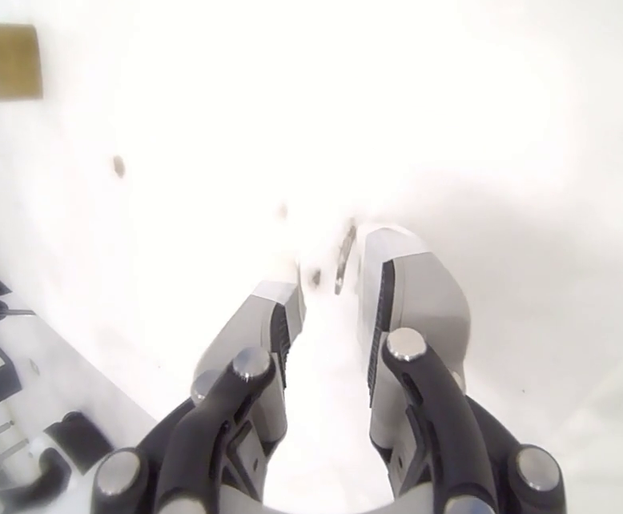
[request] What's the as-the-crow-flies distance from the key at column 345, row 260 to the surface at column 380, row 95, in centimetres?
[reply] about 6.5 cm
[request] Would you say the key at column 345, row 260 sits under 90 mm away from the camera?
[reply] nope
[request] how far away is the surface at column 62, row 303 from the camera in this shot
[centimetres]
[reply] about 38.7 cm
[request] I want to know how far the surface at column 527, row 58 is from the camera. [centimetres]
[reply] about 10.0 cm
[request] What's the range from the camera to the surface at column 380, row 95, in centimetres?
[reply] about 12.9 cm
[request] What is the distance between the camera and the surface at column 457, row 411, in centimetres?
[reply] about 7.2 cm
